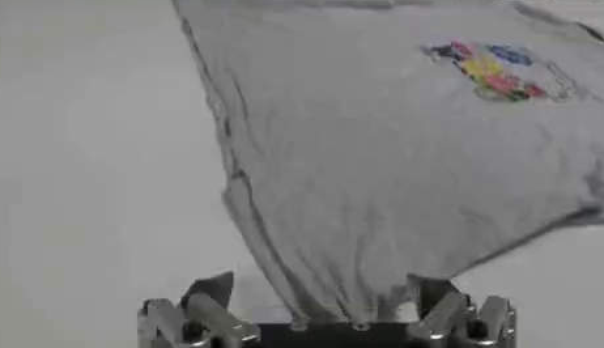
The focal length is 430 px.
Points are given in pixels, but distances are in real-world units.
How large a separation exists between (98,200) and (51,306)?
75mm

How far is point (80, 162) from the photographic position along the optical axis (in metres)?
0.288

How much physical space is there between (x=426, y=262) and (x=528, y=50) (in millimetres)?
425

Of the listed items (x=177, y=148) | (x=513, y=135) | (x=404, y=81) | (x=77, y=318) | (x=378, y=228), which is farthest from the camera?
(x=404, y=81)

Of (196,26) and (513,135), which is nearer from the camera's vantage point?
(513,135)

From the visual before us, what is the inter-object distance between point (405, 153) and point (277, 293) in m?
0.167

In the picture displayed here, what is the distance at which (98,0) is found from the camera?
0.512 m

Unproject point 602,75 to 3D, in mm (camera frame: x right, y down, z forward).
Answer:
(359, -118, 519)

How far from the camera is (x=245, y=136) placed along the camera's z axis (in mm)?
332

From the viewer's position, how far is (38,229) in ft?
0.788

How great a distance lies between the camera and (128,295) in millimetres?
217

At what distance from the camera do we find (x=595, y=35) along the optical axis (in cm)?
62.1

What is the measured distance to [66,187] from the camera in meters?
0.268

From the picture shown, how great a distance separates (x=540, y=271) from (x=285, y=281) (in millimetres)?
158

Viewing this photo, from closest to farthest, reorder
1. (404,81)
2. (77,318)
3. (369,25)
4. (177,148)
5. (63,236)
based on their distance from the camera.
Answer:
1. (77,318)
2. (63,236)
3. (177,148)
4. (404,81)
5. (369,25)

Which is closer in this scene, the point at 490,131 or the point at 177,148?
the point at 177,148

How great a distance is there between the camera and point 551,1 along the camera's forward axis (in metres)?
0.774

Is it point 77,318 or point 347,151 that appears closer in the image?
point 77,318

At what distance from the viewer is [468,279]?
25.3 centimetres

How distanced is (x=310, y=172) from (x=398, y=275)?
0.099 meters

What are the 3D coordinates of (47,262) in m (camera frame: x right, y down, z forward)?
(-0.135, 0.047, 0.225)

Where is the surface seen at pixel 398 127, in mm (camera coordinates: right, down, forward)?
(82, -40, 370)

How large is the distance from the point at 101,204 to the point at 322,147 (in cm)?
16.1
